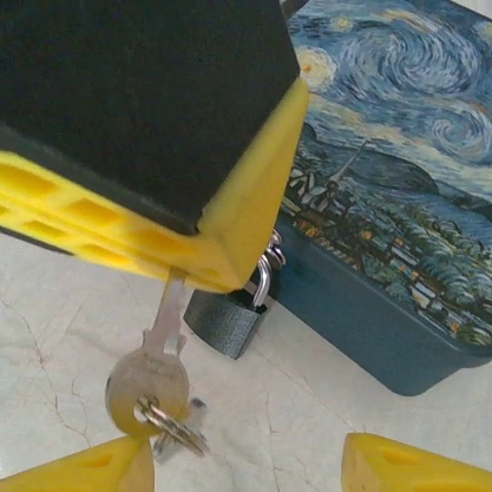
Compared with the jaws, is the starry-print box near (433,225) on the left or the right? Right for the starry-print box near (433,225).
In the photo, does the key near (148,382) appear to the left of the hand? Yes
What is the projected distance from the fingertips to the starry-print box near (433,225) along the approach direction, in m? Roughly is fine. 0.07 meters from the fingertips.
